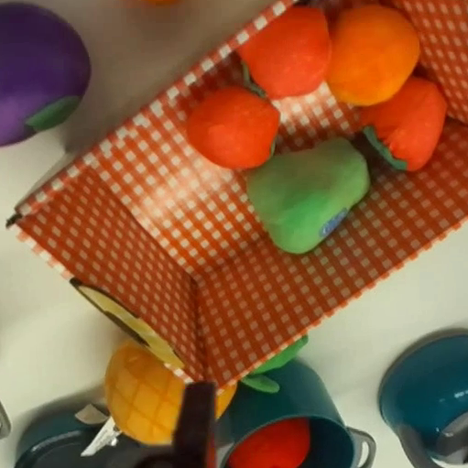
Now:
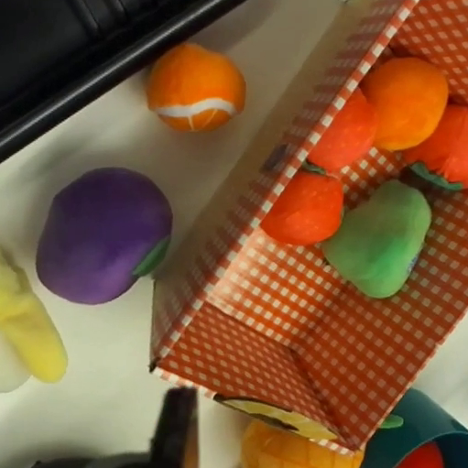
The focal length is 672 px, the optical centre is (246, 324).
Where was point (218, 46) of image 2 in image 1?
out of view
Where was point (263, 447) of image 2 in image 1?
[126, 363]
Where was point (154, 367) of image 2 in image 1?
[12, 224]
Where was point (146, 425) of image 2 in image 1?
[20, 302]
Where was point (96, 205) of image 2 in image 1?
[5, 34]
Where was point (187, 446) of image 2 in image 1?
on the gripper
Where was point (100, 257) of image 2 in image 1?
out of view
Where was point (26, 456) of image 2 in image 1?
out of view
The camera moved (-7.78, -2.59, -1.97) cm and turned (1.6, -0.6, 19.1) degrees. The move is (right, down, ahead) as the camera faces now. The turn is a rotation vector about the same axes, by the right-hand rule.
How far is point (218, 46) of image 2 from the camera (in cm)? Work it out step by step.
Match in image 1: out of view, so can't triangulate
Depth by eye ≈ 40.6 cm
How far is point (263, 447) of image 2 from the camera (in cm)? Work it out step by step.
Match in image 1: (126, 363)
Lens distortion: small
Corrected for the turn = (126, 363) rotated by (-1.6, 0.6, -19.1) degrees = (155, 417)
Parallax in x = 155 - 263 = -108 px
Pixels from centre = 155 - 246 = -91 px
Depth = (focal length · move right - pixels from centre · move ahead) / parallax = (672 · (-7.78) - (-91) · (-1.97)) / (-108) = (-5228.16 - 179.27) / (-108) = -5407.43 / (-108) = 50.1 cm
